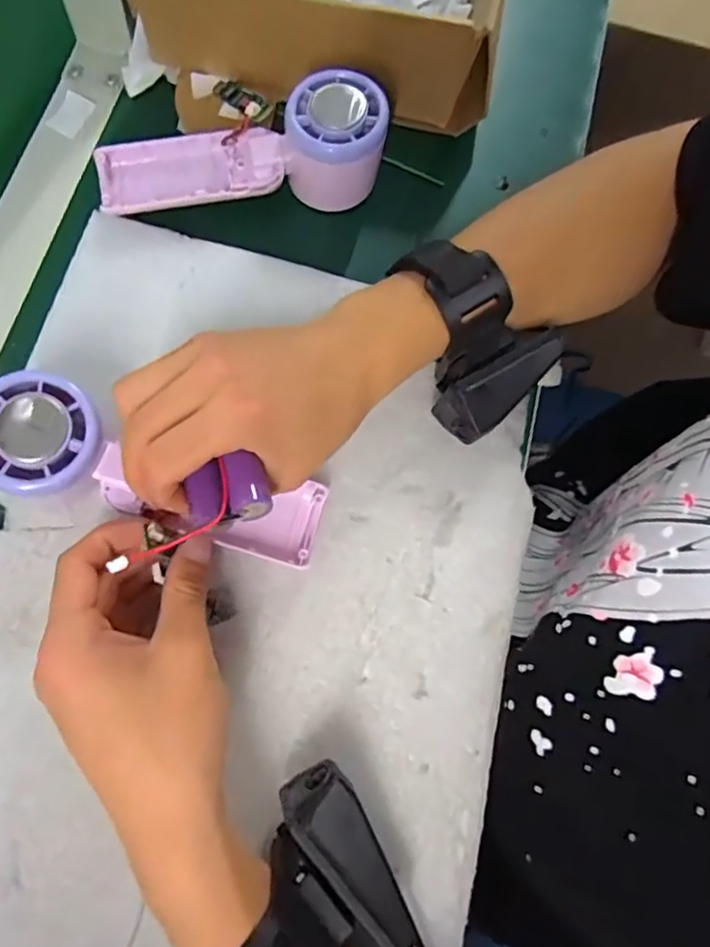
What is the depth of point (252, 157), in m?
0.319
